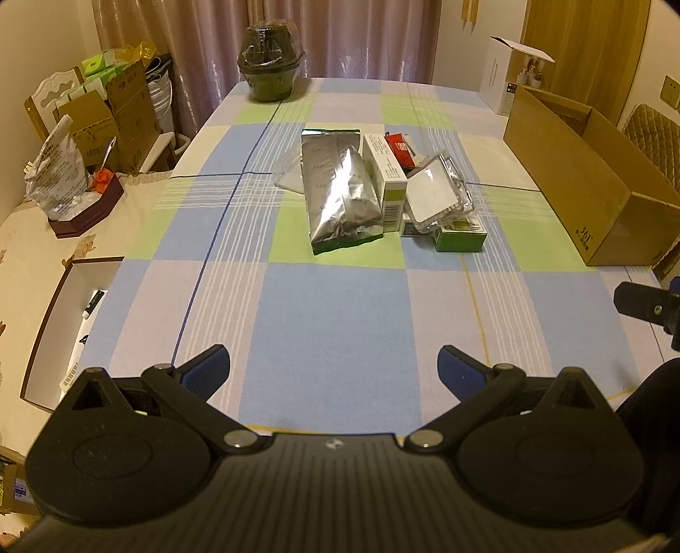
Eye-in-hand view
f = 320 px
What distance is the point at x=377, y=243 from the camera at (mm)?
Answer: 353
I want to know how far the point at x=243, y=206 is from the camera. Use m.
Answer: 0.396
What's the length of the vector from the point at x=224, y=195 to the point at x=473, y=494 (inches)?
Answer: 17.1
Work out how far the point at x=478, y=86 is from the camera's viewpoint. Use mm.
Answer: 888
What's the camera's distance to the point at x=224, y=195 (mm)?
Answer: 411
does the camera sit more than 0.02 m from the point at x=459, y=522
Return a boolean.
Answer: True
